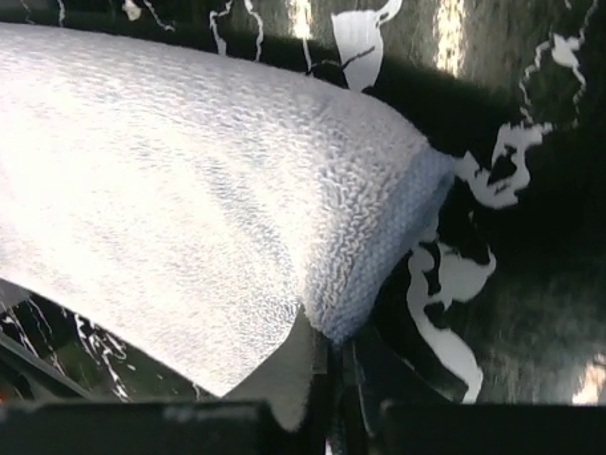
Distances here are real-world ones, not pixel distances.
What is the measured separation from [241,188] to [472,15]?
0.070 metres

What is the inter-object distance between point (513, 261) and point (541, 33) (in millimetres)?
52

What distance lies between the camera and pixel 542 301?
0.121 metres

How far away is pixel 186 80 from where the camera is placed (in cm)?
13.9

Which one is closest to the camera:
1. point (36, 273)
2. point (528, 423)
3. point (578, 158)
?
point (528, 423)

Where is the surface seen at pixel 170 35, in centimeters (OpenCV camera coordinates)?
(-3.9, -5.6, 15.7)

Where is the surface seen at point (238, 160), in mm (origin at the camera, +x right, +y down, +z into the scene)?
(-16, -17, 133)

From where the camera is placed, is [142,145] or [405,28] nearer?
[405,28]

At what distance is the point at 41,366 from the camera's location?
0.411m

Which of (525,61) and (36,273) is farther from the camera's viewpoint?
(36,273)

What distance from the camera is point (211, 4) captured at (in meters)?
0.142

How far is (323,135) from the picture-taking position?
0.115 m

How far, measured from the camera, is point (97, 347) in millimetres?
318

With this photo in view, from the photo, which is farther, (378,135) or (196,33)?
(196,33)

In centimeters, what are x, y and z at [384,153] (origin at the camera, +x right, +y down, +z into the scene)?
(1.7, -1.6, 11.0)

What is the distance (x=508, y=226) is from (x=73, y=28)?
0.519 feet

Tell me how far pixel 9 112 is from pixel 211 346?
0.110 metres

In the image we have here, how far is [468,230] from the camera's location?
125 mm

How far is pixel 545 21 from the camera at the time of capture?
9.5cm

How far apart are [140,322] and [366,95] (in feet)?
0.452

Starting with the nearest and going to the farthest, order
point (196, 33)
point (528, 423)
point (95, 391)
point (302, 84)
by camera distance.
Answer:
point (528, 423)
point (302, 84)
point (196, 33)
point (95, 391)

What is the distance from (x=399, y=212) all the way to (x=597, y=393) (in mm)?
70

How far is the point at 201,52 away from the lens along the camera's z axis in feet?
0.488
